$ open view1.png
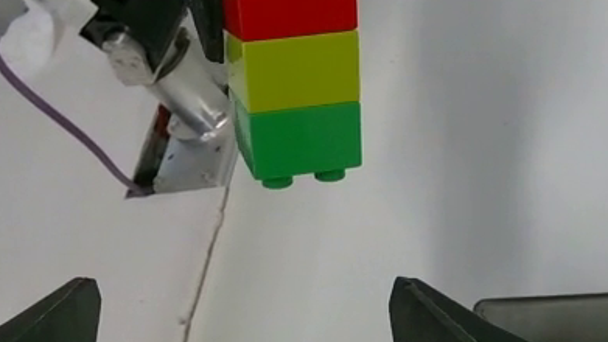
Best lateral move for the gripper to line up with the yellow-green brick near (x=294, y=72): right.
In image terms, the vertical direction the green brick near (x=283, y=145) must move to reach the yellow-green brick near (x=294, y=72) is up.
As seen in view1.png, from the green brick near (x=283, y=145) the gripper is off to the left.
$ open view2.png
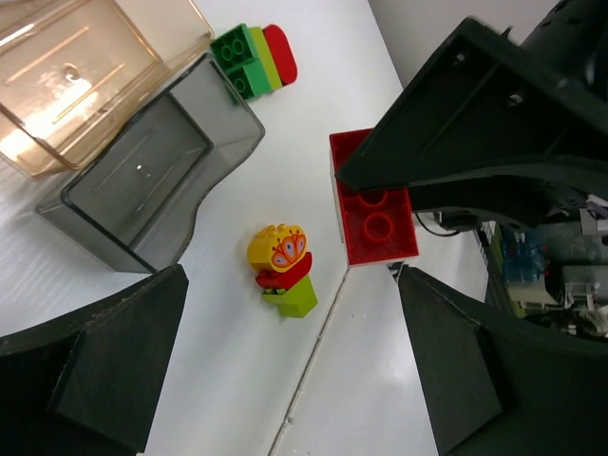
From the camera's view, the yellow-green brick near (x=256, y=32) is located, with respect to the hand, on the left.
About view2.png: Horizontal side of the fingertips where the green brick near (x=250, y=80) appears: left
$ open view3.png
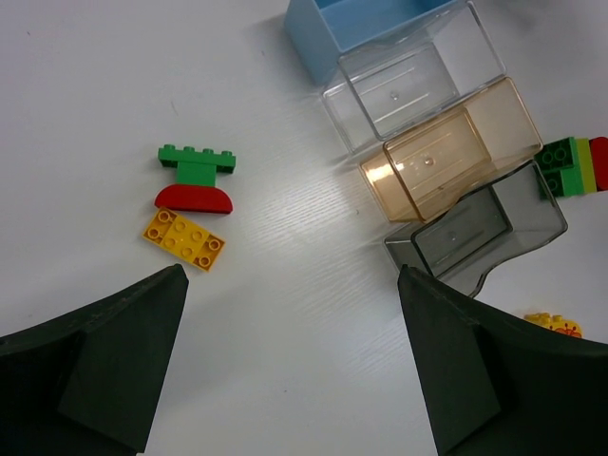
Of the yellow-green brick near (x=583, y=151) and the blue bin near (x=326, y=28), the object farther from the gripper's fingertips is the yellow-green brick.
